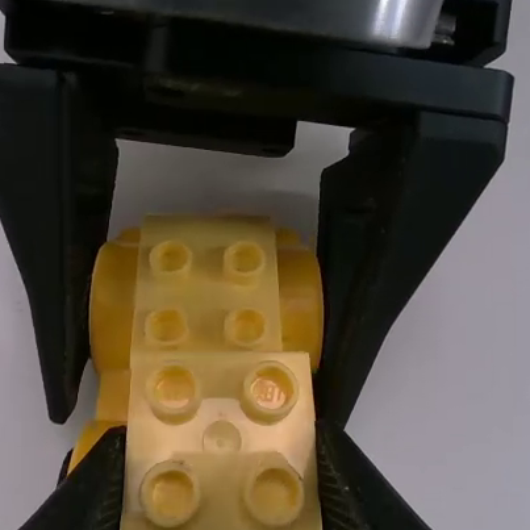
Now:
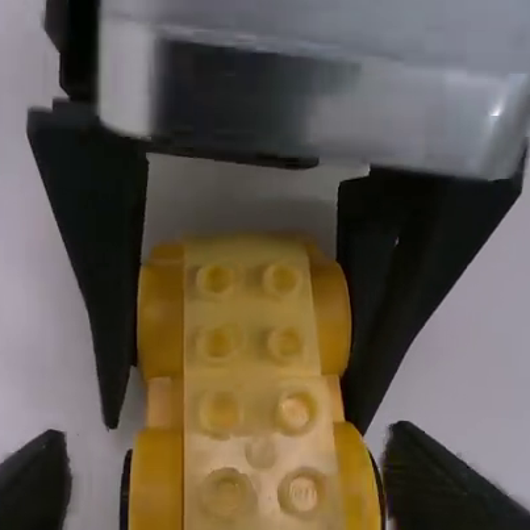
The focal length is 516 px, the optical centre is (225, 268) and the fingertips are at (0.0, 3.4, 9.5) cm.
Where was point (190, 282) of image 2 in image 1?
[143, 260]
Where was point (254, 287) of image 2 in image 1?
[213, 267]
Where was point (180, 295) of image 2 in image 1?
[133, 274]
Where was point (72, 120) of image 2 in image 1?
[10, 75]
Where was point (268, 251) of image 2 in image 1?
[232, 232]
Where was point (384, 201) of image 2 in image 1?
[361, 180]
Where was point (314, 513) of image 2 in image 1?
[285, 529]
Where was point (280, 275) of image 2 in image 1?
[242, 255]
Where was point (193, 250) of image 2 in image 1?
[151, 228]
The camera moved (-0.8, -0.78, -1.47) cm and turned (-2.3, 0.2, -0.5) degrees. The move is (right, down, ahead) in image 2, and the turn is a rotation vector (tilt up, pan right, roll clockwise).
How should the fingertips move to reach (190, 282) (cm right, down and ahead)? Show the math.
Same point in image 1: (143, 260)
Lens distortion: small
With the camera's turn undone = (143, 260) rotated by (2.3, -0.2, 0.5) degrees = (141, 239)
Disparity in x = 141 - 190 = -49 px
Pixels from centre = 141 - 225 = -84 px
Depth = (focal length * move right - pixels from centre * move ahead) / disparity = (516 * (-0.8) - (-84) * (-1.47)) / (-49) = (-412.8 - 123.48) / (-49) = -536.28 / (-49) = 10.9 cm
Right of the camera = (x - centre x) * depth / focal length = (190 - 225) * 10.9 / 516 = -0.7 cm
Down from the camera = (y - centre y) * depth / focal length = (282 - 268) * 10.9 / 516 = 0.3 cm
From the fingertips = (right, down, depth) - fingertips = (-0.7, 0.3, 10.9) - (0.0, 3.4, 9.5) = (-0.7, -3.1, 1.4) cm
Between the fingers? no
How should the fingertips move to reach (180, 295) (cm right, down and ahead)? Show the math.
Same point in image 1: (133, 274)
Lens distortion: small
With the camera's turn undone = (133, 274) rotated by (2.3, -0.2, 0.5) degrees = (131, 252)
Disparity in x = 131 - 180 = -49 px
Pixels from centre = 131 - 225 = -94 px
Depth = (focal length * move right - pixels from centre * move ahead) / disparity = (516 * (-0.8) - (-94) * (-1.47)) / (-49) = (-412.8 - 138.18) / (-49) = -550.98 / (-49) = 11.2 cm
Right of the camera = (x - centre x) * depth / focal length = (180 - 225) * 11.2 / 516 = -1.0 cm
Down from the camera = (y - centre y) * depth / focal length = (295 - 268) * 11.2 / 516 = 0.6 cm
From the fingertips = (right, down, depth) - fingertips = (-1.0, 0.6, 11.2) - (0.0, 3.4, 9.5) = (-1.0, -2.8, 1.7) cm
Between the fingers? no
